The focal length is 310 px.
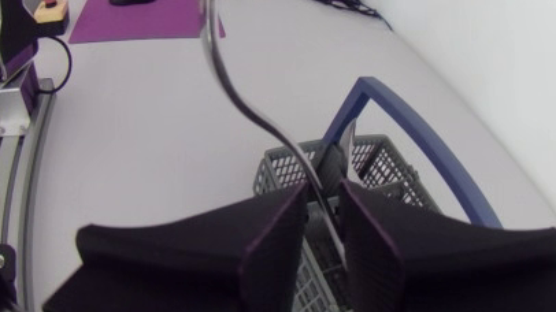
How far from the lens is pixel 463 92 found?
68.5 centimetres

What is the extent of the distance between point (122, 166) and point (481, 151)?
65.9 centimetres

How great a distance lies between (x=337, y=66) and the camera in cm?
64.9

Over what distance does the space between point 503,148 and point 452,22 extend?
360 mm

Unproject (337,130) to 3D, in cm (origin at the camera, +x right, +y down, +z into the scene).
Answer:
(5.6, -2.4, 29.0)

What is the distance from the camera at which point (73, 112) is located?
403mm

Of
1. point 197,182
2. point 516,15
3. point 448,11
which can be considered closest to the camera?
point 197,182

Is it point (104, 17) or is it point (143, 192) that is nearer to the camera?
point (143, 192)

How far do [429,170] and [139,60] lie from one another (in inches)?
21.76

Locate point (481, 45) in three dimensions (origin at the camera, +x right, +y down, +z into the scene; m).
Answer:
(0.492, -0.258, 0.605)

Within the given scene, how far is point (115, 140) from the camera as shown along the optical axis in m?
0.396

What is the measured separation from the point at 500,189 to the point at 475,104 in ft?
0.875

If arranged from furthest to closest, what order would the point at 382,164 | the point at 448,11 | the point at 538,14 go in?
1. the point at 448,11
2. the point at 538,14
3. the point at 382,164

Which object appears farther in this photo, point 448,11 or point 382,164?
point 448,11

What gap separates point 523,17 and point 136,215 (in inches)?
31.83

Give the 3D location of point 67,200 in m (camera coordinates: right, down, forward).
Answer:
(-0.262, 0.065, 0.320)

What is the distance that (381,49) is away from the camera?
76.1 centimetres

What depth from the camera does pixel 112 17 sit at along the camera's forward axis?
23.01 inches

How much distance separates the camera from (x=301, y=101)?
0.540 meters

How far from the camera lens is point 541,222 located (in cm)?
45.0

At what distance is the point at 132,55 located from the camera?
520mm

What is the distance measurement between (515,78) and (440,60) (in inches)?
9.41

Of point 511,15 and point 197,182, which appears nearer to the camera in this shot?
point 197,182
